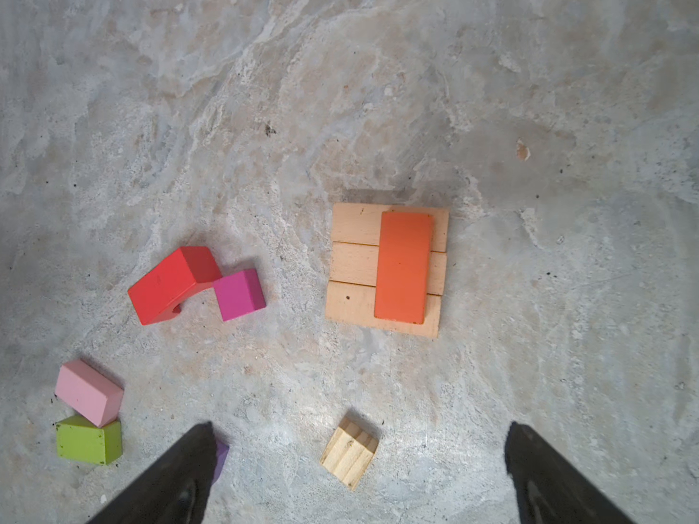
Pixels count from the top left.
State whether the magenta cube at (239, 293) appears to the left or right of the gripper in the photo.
left

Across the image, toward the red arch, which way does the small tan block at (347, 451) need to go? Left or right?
left

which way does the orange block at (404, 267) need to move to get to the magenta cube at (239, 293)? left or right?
left

